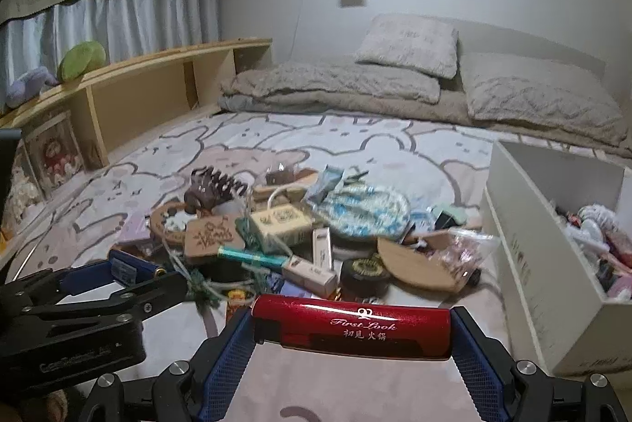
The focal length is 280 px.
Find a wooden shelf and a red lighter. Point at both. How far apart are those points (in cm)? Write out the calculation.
Wooden shelf: pixel (158, 80), depth ≈ 85.3 cm
Red lighter: pixel (353, 328), depth ≈ 10.3 cm
Offset across the image ≈ 107.2 cm
Depth offset = 85.3 − 10.3 = 75.0 cm
Total distance = √(offset across the image² + depth offset²) = √(107.2² + 75.0²) = 130.8 cm
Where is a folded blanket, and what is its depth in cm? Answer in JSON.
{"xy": [396, 82], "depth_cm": 85.7}
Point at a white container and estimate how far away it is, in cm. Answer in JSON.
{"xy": [524, 259], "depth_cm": 21.5}
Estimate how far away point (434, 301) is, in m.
0.265
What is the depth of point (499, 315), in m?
0.241
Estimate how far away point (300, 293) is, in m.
0.269
